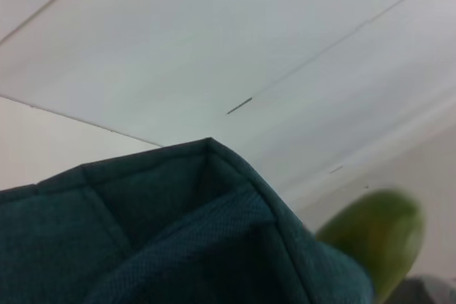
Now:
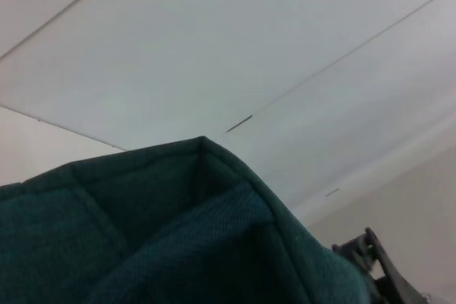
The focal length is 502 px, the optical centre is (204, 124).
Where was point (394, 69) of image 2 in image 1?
[397, 48]
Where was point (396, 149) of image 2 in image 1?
[401, 126]
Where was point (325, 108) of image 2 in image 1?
[327, 88]
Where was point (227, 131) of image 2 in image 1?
[228, 113]
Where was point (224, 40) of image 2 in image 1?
[221, 25]
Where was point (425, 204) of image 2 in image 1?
[430, 180]
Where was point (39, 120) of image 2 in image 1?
[35, 107]
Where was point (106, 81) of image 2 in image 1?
[102, 67]
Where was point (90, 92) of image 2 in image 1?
[86, 79]
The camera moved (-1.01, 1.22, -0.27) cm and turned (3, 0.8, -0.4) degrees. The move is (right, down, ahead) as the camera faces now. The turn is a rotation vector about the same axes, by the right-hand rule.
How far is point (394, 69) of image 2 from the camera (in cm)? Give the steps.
Same point in image 1: (397, 48)
Lens distortion: small
Without the rotation = (397, 48) rotated by (-3, -0.8, 0.4) degrees = (388, 76)
Disparity in y = 76 − 69 = 7 px, too small to triangulate
Estimated depth ≈ 80.7 cm
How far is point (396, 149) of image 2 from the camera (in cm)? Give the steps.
Same point in image 1: (401, 126)
Lens distortion: small
Without the rotation = (401, 126) rotated by (-3, -0.8, 0.4) degrees = (393, 154)
Disparity in y = 154 − 149 = 5 px, too small to triangulate
Estimated depth ≈ 130.7 cm
